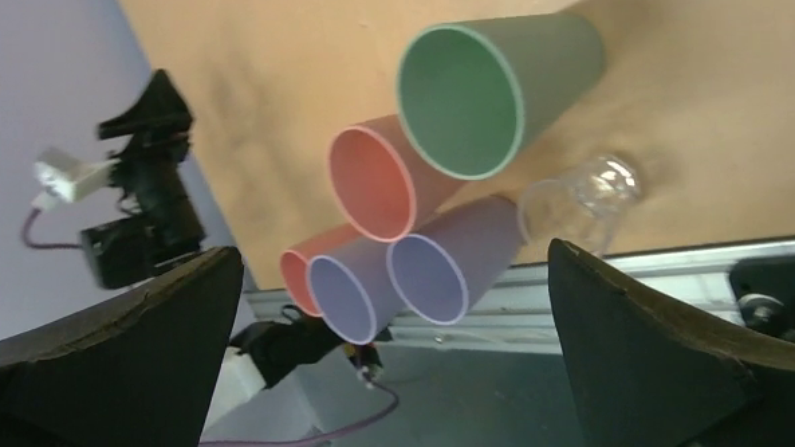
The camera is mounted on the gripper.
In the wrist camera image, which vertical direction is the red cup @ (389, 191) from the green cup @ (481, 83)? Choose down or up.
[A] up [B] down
[B] down
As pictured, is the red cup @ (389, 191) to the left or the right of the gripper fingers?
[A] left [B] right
[A] left
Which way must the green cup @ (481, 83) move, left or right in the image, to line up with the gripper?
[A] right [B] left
[B] left
